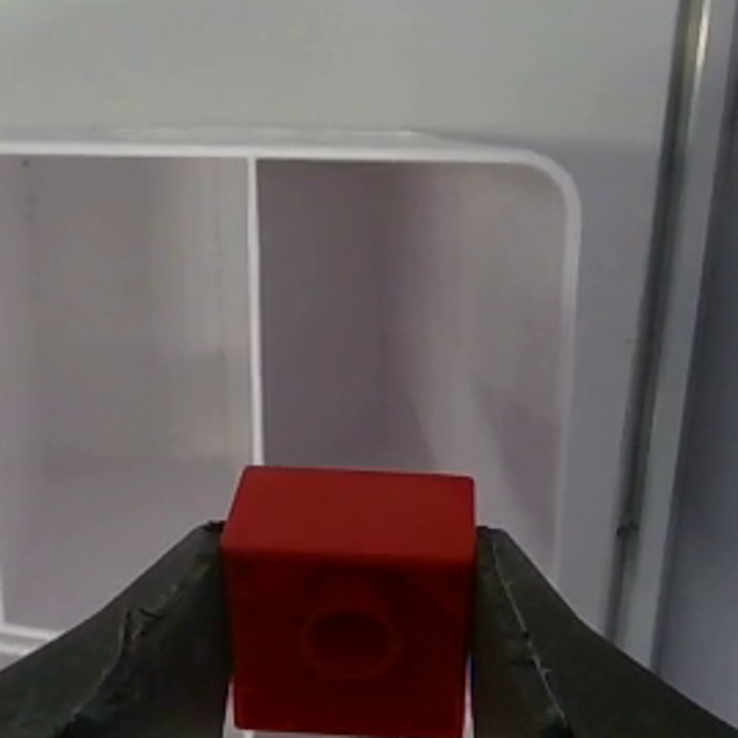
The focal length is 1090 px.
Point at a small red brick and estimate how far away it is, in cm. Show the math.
Pixel: (345, 604)
Edges: (338, 734), (352, 472)
Size in pixels = sqrt((352 - 338)^2 + (734 - 472)^2) = 262 px
True size: about 3.5 cm
Distance from the camera = focal length * true size / size in pixels = 1090 * 3.5 / 262 = 14.6 cm
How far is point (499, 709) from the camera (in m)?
0.10
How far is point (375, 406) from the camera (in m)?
0.31
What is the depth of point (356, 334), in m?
0.30
